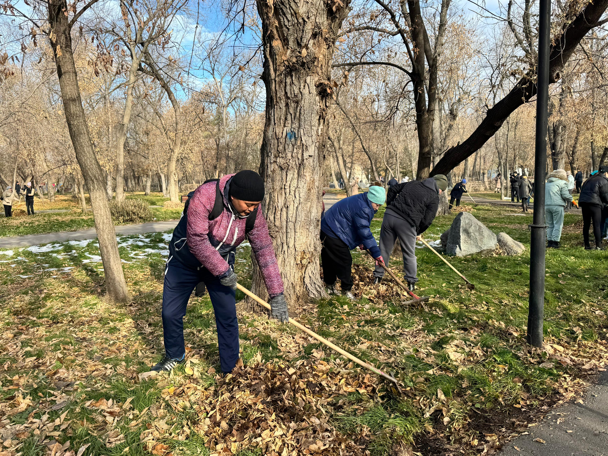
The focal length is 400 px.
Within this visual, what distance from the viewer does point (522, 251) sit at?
28.8ft

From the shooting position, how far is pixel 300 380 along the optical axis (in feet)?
11.3

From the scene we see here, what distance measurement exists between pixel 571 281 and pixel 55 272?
928 cm

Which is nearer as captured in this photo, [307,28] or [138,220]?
[307,28]

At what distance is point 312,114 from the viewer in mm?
4762

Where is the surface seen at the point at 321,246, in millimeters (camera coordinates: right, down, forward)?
(228, 246, 5344)

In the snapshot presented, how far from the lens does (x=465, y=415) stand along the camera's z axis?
322 cm

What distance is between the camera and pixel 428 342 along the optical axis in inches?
172

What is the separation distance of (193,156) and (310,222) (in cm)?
3898

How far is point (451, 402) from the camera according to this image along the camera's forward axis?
10.9 ft

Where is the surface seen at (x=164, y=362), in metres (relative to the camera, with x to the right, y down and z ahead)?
(-1.32, 1.27, 3.77)

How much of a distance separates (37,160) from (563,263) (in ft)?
94.3

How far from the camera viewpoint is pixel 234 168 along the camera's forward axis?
3981 cm

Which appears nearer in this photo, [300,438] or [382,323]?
[300,438]

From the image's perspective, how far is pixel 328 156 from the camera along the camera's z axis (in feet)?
17.7

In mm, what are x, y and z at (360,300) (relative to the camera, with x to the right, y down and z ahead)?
(784, 1010, 5625)

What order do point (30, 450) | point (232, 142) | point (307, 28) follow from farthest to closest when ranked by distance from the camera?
point (232, 142) → point (307, 28) → point (30, 450)

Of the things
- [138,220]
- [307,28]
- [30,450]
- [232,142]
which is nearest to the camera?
[30,450]

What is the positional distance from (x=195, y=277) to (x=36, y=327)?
118 inches

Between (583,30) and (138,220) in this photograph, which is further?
(138,220)

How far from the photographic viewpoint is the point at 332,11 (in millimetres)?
4852

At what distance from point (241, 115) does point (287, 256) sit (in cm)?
3477

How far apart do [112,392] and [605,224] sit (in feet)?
36.2
